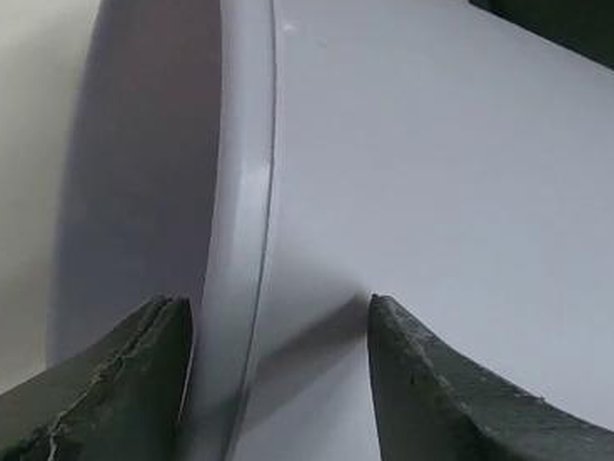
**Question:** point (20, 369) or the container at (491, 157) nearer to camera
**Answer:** The container at (491, 157).

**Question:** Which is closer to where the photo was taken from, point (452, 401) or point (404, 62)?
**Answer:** Point (452, 401).

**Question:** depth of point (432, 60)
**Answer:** Around 0.169 metres.

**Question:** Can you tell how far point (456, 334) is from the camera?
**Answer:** Around 0.163 metres.

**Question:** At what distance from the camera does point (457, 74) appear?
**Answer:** Around 0.172 metres.

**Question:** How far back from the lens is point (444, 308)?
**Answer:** Around 0.160 metres.

